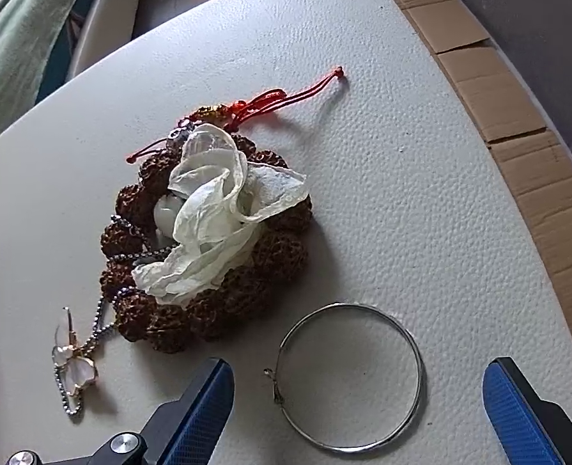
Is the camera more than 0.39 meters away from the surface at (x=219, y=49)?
No.
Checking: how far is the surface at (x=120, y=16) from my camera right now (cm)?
86.4 centimeters.
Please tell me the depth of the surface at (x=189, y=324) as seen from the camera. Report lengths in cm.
13.6 centimeters.
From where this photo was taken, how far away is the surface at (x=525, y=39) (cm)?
56.0 centimeters.
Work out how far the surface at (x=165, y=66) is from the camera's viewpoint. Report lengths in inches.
8.7 inches.
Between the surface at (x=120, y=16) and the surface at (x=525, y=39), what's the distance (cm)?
94.8 centimeters.
